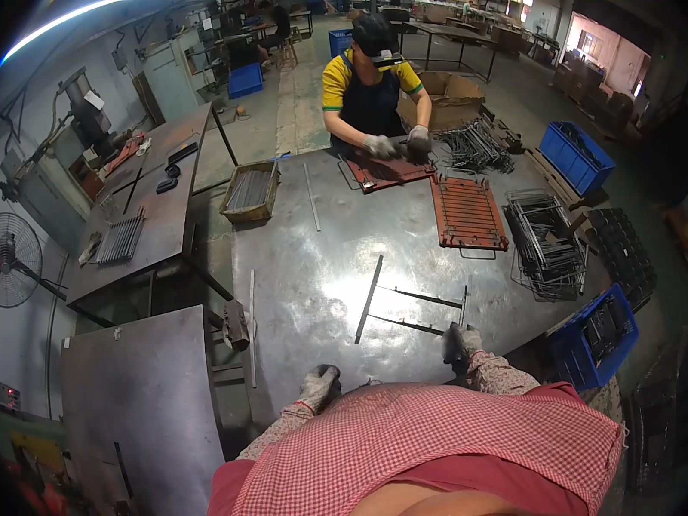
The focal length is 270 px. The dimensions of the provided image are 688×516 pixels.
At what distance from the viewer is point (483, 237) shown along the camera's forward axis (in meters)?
0.775

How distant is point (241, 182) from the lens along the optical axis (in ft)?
3.021

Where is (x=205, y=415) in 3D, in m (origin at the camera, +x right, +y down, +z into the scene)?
(-0.307, 0.341, 0.445)

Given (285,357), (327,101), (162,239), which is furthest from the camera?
(327,101)

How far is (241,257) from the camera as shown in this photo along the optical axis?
81.3cm

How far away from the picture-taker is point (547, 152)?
1771 mm

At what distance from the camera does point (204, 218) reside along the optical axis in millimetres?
1888

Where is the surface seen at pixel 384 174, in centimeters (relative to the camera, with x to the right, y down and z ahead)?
(14.5, -30.8, 93.2)

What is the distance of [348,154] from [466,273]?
642 millimetres

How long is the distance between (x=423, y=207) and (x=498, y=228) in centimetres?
27.5

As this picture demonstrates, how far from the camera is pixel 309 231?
2.763 feet

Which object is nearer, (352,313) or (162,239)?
(352,313)

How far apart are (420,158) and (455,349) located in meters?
0.701

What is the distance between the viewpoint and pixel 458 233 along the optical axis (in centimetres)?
78.5

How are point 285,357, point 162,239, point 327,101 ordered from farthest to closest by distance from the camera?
point 327,101 → point 162,239 → point 285,357

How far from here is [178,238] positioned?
2.492 ft

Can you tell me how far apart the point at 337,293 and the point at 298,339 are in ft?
0.537

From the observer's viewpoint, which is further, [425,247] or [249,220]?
[249,220]

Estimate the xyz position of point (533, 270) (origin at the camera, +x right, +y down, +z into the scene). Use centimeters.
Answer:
(61.0, 4.0, 69.8)

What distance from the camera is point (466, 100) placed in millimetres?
1524

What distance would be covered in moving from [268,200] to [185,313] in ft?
1.512

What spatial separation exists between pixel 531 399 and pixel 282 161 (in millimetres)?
1100
